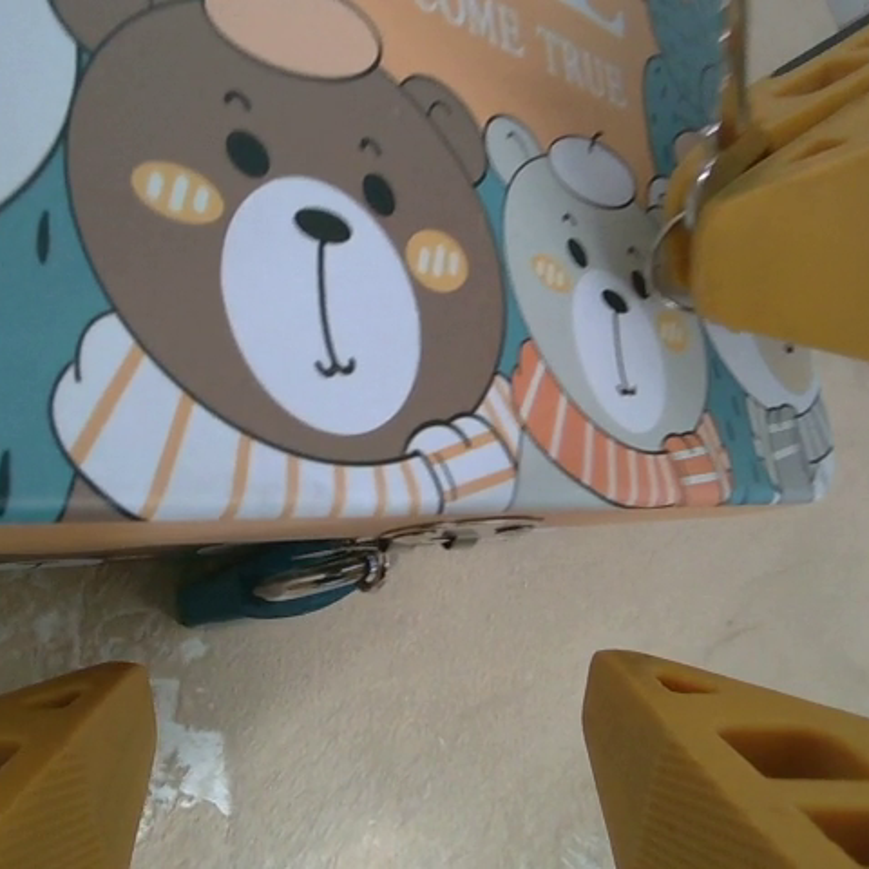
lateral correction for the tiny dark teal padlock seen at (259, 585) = Left
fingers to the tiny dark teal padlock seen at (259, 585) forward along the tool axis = 2.0 cm
